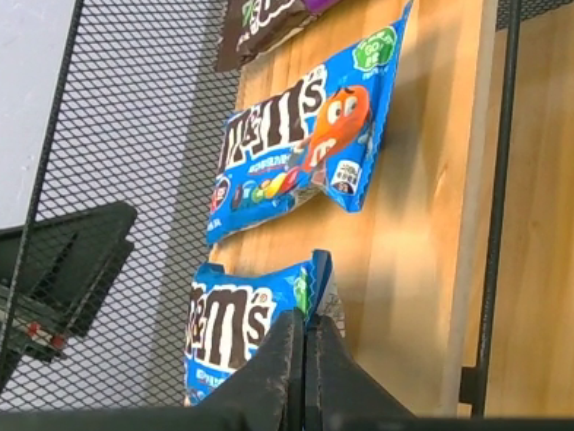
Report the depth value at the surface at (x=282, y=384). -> 0.095 meters.
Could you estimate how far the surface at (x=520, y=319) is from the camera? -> 0.295 meters.
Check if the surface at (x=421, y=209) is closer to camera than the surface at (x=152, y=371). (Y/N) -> Y.
